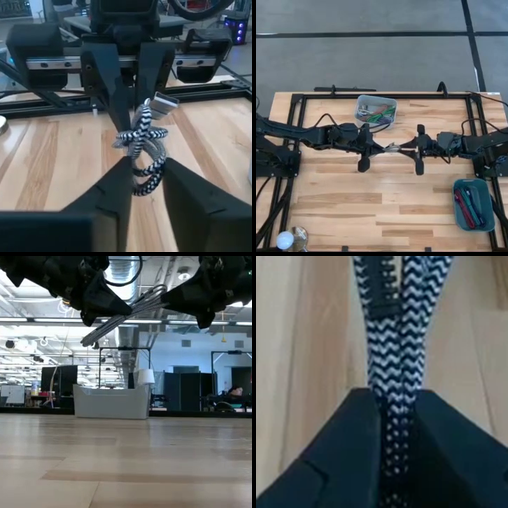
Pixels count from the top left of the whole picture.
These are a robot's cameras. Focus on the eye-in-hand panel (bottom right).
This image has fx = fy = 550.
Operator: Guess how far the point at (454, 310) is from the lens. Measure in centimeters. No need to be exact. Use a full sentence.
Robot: The camera sees the point at (454, 310) at a depth of 39 centimeters.
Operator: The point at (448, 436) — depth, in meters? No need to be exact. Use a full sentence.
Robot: Seen from the camera, the point at (448, 436) lies at a depth of 0.09 meters.
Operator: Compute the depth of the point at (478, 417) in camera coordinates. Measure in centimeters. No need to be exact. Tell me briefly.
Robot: The point at (478, 417) is at a depth of 34 centimeters.
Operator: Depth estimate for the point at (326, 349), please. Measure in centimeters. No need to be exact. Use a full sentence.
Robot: The estimated depth of the point at (326, 349) from the camera is 36 centimeters.
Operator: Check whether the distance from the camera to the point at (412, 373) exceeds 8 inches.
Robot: No
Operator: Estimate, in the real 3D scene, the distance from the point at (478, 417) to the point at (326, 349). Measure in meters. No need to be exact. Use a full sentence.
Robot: In the real scene, the point at (478, 417) and the point at (326, 349) are separated by 0.11 meters, point to point.
